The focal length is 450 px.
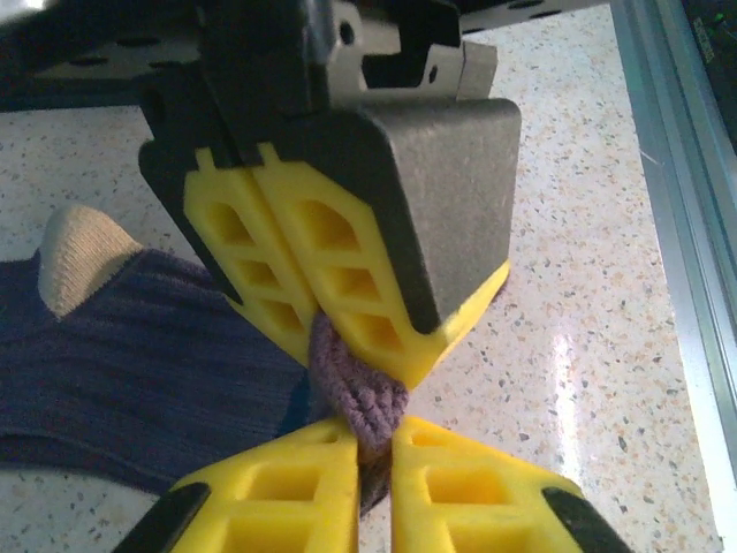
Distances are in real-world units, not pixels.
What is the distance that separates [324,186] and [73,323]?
0.499 feet

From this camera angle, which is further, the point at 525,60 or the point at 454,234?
the point at 525,60

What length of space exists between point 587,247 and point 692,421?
0.278 ft

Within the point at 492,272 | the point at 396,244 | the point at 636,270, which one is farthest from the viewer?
the point at 636,270

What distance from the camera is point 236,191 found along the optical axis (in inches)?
2.95

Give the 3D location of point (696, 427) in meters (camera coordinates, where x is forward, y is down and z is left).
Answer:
(0.174, 0.060, -0.128)

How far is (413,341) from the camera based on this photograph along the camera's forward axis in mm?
78

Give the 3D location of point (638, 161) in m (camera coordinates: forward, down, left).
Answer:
(0.247, -0.063, -0.150)

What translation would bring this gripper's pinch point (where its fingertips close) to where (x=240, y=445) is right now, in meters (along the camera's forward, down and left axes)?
(0.058, 0.023, 0.045)

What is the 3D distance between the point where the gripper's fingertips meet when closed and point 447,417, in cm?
8.6

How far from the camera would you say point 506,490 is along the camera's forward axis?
62 millimetres

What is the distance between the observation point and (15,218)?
20.8cm

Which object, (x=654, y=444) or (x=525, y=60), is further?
(x=525, y=60)

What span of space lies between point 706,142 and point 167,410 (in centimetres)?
31.4

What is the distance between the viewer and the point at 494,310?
196 mm

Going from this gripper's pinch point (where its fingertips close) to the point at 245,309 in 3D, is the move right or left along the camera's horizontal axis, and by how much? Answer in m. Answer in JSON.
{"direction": "left", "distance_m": 0.029}

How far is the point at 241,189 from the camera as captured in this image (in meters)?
0.074

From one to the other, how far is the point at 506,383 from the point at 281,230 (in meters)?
0.133

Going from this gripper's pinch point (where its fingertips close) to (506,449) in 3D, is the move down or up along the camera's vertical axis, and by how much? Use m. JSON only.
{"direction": "down", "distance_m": 0.031}

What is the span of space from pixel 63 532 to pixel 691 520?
0.215m

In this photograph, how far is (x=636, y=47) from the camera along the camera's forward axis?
304mm

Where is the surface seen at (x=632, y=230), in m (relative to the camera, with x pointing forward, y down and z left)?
(0.222, -0.022, -0.132)

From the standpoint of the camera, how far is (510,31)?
305 mm

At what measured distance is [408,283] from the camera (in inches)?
2.74

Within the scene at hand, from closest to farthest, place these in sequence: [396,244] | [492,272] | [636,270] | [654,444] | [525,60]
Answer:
[396,244], [492,272], [654,444], [636,270], [525,60]

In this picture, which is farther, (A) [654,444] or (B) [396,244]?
(A) [654,444]
